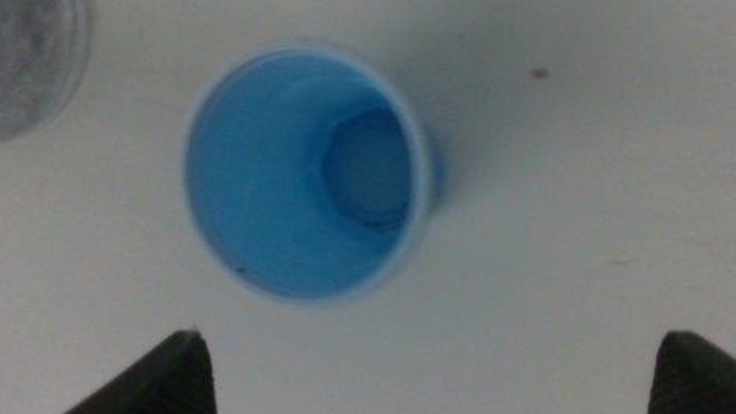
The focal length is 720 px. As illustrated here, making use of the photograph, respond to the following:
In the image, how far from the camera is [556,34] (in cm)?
24.1

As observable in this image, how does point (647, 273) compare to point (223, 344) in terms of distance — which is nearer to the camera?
point (647, 273)

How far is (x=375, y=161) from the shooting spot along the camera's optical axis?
0.258 metres

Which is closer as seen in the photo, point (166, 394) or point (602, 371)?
point (166, 394)

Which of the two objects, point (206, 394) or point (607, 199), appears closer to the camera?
point (206, 394)

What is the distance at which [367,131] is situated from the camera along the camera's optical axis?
0.846 feet

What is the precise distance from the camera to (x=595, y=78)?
0.782 feet

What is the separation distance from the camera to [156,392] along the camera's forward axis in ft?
0.315

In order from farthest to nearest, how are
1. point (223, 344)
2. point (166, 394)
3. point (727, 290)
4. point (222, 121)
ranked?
point (223, 344)
point (727, 290)
point (222, 121)
point (166, 394)

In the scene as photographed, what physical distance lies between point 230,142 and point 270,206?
0.029 m

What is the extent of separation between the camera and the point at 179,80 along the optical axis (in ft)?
0.922

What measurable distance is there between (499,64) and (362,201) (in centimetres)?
6.8

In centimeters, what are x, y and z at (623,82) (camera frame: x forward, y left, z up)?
(23.6, -8.4, 4.1)

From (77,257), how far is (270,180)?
11.4 centimetres

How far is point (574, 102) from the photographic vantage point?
0.240 metres

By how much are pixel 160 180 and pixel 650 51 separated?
186mm

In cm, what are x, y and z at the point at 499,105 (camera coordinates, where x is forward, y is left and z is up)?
(24.7, -4.5, 3.5)

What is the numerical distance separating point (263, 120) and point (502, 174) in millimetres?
85

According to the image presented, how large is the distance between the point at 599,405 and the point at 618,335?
0.025 metres

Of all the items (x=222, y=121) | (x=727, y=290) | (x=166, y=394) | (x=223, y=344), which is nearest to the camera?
(x=166, y=394)

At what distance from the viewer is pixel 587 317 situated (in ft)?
0.794

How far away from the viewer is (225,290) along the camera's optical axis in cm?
28.0

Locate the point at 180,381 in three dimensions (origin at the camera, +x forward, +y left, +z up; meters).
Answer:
(0.104, 0.027, -0.025)
